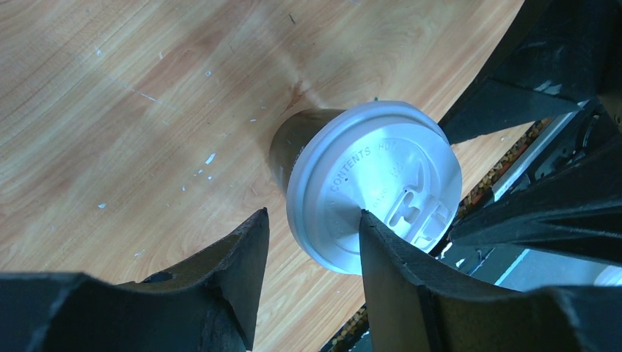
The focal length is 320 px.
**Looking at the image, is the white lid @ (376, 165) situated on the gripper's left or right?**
right

